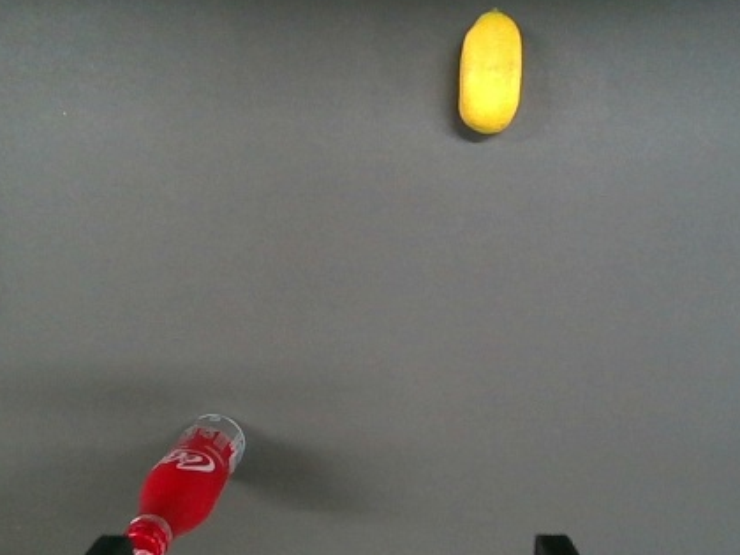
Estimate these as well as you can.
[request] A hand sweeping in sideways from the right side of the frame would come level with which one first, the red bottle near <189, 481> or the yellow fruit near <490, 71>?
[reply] The yellow fruit
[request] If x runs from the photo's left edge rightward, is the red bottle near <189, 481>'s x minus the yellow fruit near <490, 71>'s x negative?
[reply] Yes
